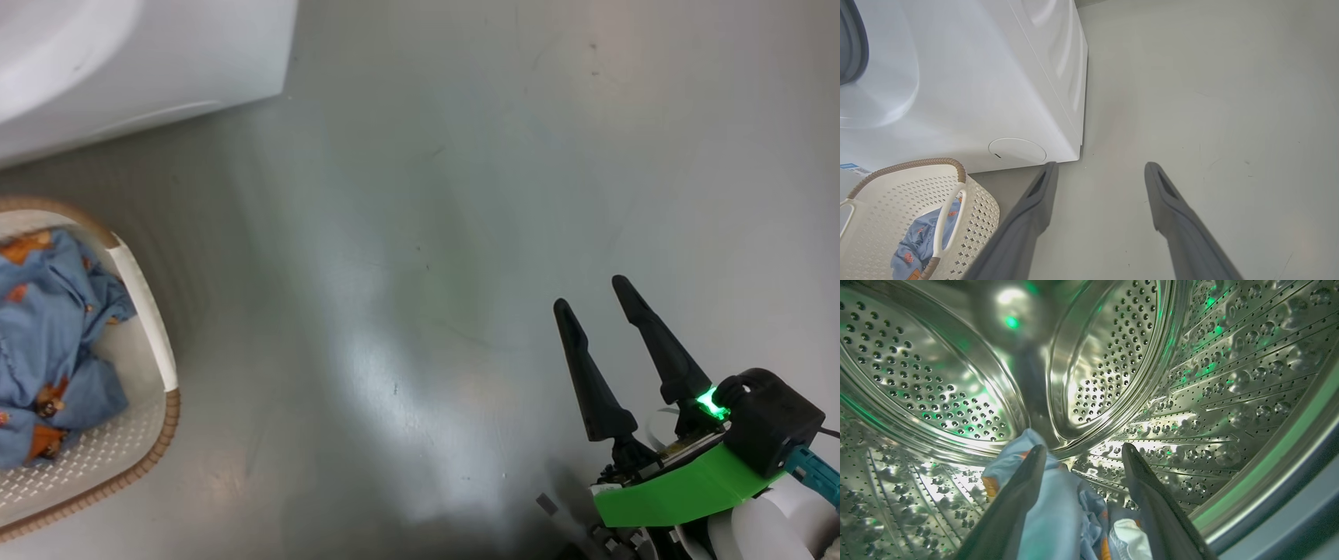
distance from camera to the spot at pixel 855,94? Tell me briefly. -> Roughly 32.9 centimetres.
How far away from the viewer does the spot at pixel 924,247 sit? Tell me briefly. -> Roughly 40.8 centimetres from the viewpoint.
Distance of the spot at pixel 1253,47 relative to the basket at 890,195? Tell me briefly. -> About 90.2 centimetres apart.
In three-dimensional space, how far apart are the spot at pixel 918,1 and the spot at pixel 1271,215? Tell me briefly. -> Around 51.9 centimetres.
